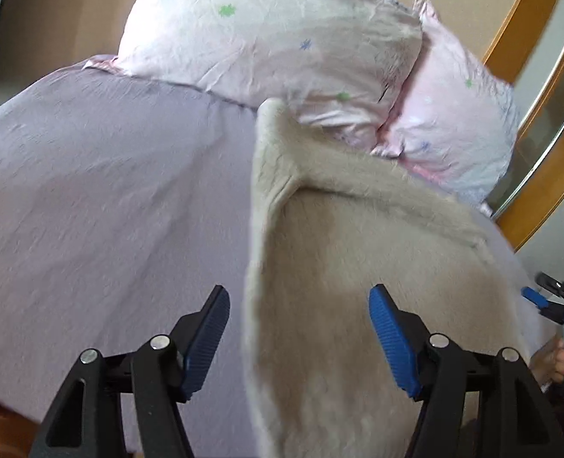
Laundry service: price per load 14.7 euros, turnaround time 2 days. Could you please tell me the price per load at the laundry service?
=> The price per load is 14.7 euros.
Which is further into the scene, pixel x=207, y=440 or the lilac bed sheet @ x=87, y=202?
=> the lilac bed sheet @ x=87, y=202
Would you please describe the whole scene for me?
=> A beige piece of fabric lies on a greyish-lilac sheet, with its far part folded over, and pale patterned pillows rest behind it. Black gripper fingers with blue parts reach in from the bottom of the picture, and part of another blue and black device shows at the right edge.
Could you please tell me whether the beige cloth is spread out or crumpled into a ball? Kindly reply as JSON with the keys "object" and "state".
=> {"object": "beige cloth", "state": "spread out"}
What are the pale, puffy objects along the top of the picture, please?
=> Pillows
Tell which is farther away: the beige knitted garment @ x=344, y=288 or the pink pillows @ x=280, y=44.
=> the pink pillows
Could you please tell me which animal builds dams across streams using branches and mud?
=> The beaver
